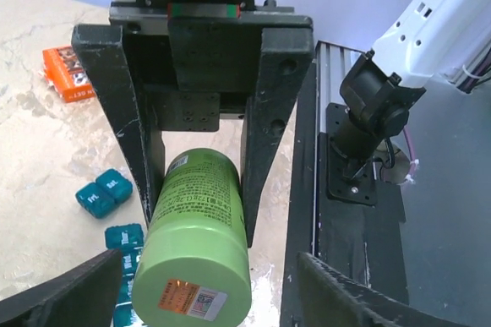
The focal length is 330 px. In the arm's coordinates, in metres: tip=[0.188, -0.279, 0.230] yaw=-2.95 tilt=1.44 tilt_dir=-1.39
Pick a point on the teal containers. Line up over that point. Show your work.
Teal containers: at (95, 197)
Where the gripper would land: (207, 259)
Gap right in the picture ≈ -0.120 m
Gap up in the picture ≈ 0.158 m
Picture right, in the arm's axes = (cos(yaw), sin(yaw)) = (cos(-2.95), sin(-2.95)) = (-0.982, -0.190)
Picture up, in the arm's axes = (-sin(yaw), cos(yaw)) = (0.190, -0.982)
Move = gap right × picture right + gap up × picture up = -0.120 × (-0.982, -0.190) + 0.158 × (0.190, -0.982) = (0.148, -0.132) m
New position = tip + move = (0.188, -0.279) + (0.148, -0.132) = (0.336, -0.411) m
Distance to move = √(0.148² + (-0.132)²) = 0.198 m
Lined up before moving (within 0.02 m)? 0.198 ≥ 0.02, so no
